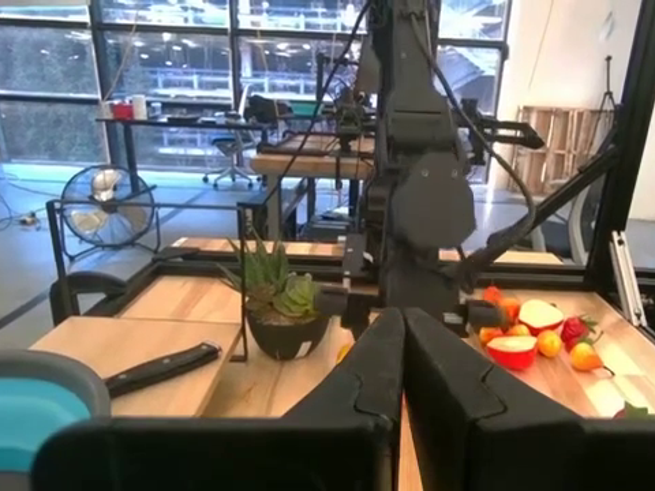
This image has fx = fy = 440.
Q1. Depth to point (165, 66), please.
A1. 3.93 m

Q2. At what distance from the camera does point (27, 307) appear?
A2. 2.36 m

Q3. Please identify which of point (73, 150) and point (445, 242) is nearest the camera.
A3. Point (445, 242)

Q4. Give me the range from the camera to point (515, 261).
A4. 0.80 m

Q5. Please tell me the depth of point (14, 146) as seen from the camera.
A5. 4.24 m

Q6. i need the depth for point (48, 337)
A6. 0.49 m

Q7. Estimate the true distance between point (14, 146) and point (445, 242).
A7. 4.95 m

